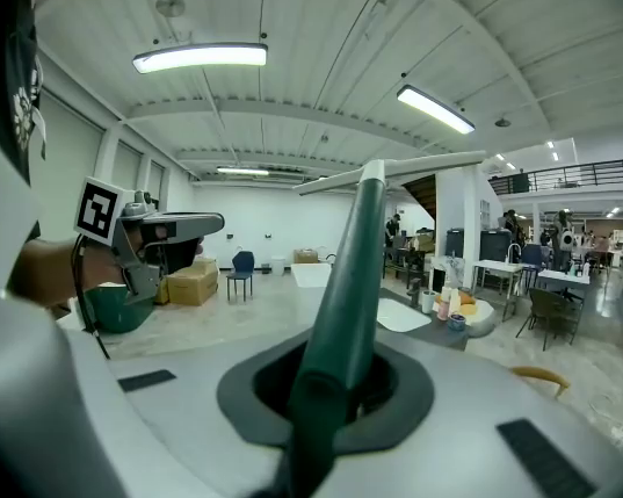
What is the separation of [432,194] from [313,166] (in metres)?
3.44

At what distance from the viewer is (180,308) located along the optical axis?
2483 millimetres

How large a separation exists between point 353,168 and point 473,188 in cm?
269.4

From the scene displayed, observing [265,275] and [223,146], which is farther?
[265,275]

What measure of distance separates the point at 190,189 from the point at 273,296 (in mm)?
3929

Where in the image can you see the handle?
[345,264]

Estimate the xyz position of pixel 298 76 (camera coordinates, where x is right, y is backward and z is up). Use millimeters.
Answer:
(-188, -1399, 1858)

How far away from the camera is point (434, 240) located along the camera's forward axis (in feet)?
13.86

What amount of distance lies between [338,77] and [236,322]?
10.743ft

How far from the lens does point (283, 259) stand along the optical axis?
4.84m

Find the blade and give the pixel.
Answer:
(434, 163)

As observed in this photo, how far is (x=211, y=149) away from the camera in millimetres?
3235

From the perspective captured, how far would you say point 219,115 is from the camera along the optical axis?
1.83 meters

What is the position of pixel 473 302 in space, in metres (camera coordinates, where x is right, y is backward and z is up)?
(2.329, -1.907, -0.839)

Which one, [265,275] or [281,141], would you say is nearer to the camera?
[281,141]

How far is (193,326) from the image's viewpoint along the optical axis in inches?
80.46

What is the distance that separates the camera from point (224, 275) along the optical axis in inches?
175.83

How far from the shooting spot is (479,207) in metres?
2.31

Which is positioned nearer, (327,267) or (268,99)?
(268,99)
